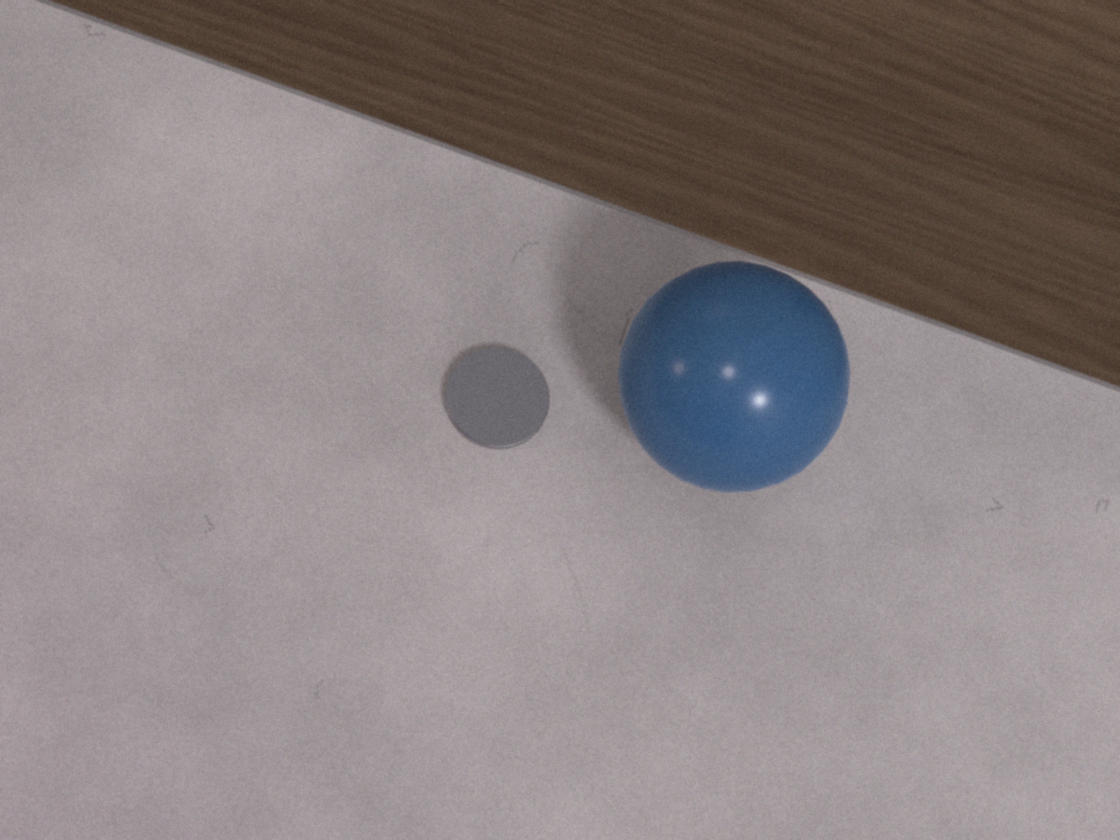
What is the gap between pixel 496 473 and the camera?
1.478 ft

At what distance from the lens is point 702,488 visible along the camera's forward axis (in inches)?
17.31

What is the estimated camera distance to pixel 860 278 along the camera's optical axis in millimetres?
1356

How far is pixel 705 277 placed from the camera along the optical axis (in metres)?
0.430

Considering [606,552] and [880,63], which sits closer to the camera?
[606,552]

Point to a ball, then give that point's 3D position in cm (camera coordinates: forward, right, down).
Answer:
(734, 376), at (41.8, 3.1, -0.8)

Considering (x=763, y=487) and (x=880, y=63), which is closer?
(x=763, y=487)

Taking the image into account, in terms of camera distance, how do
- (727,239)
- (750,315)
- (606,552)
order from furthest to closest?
(727,239), (606,552), (750,315)

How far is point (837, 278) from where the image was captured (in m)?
1.354

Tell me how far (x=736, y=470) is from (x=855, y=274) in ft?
3.098

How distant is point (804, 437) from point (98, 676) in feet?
0.440

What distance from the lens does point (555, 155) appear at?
1.355 meters

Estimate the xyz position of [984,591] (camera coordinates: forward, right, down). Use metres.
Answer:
(0.456, 0.081, 0.033)

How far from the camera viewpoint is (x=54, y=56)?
46.5 centimetres

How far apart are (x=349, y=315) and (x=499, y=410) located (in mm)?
34

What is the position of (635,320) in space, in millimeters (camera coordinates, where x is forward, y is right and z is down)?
(436, 14, -18)

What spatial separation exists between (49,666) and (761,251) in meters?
0.958

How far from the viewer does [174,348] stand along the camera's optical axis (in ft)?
1.475
